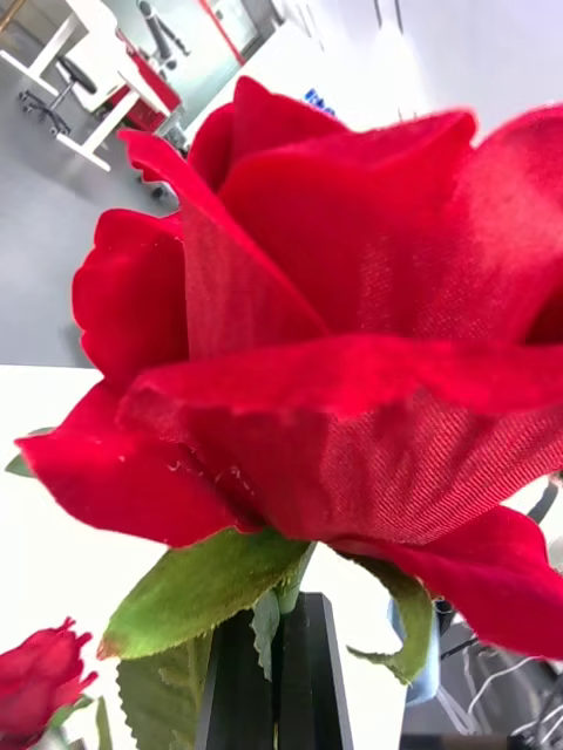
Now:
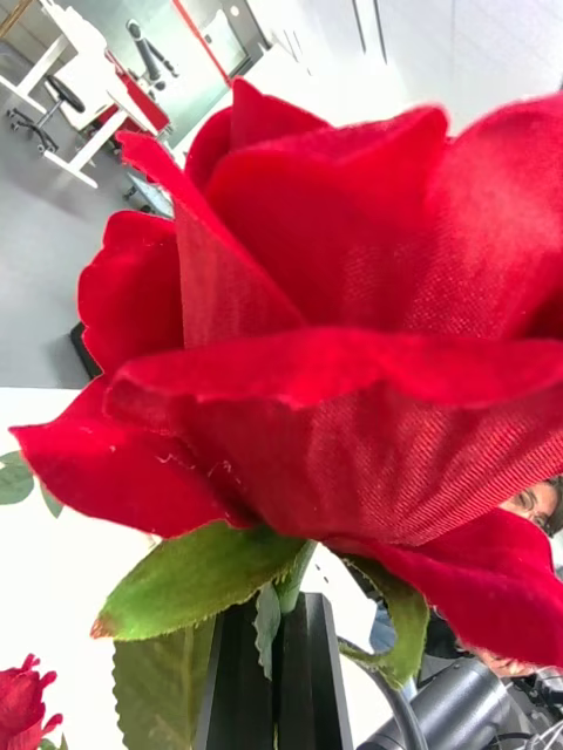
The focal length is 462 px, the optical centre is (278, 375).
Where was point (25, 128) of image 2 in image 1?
[37, 110]
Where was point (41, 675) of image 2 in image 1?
[78, 635]
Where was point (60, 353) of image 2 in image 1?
[77, 336]
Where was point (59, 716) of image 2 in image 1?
[94, 674]
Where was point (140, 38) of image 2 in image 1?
[150, 15]
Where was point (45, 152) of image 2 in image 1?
[57, 135]
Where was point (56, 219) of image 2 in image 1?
[71, 203]
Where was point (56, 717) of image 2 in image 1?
[92, 675]
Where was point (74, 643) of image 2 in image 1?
[106, 608]
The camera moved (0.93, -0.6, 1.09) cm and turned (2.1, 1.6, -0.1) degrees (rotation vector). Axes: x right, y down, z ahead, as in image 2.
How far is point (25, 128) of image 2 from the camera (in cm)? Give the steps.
Match in image 1: (37, 110)
Lens distortion: small
Corrected for the turn = (37, 110) rotated by (-2.1, -1.6, 0.1) degrees = (26, 128)
Disparity in x = 26 − 25 = 1 px, too small to triangulate
Depth by eye ≈ 402.4 cm
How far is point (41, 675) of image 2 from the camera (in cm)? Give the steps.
Match in image 1: (78, 635)
Lens distortion: too large to triangulate
Depth by eye ≈ 40.0 cm
